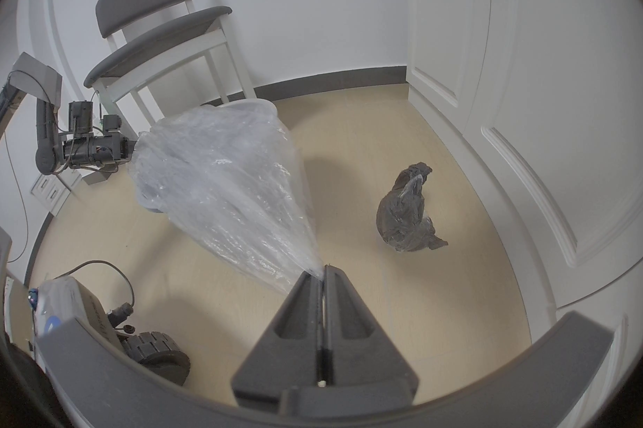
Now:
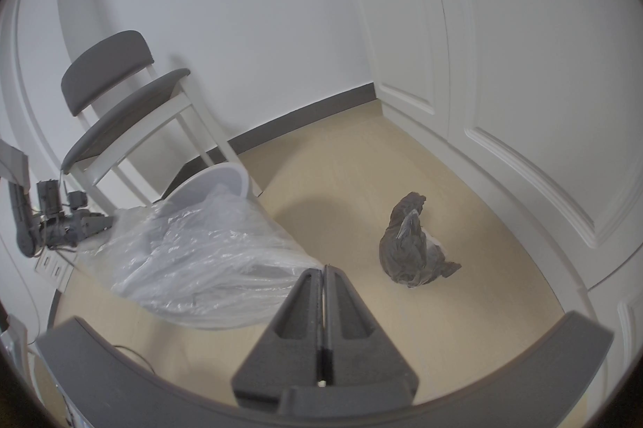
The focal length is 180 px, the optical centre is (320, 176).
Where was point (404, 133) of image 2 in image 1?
[423, 121]
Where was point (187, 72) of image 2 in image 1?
[228, 10]
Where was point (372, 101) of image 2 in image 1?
[401, 83]
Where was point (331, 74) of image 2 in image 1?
[366, 46]
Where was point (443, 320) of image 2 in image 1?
[418, 292]
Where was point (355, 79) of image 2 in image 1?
[389, 57]
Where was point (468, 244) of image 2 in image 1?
[457, 233]
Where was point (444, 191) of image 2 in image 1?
[447, 180]
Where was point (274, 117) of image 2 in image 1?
[301, 75]
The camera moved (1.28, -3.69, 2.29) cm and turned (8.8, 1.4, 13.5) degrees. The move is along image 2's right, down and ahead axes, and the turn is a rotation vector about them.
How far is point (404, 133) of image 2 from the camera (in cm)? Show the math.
Match in image 1: (423, 121)
Lens distortion: too large to triangulate
Depth ≈ 58.3 cm
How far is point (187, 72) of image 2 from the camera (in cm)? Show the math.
Match in image 1: (228, 10)
Lens distortion: too large to triangulate
Depth ≈ 34.3 cm
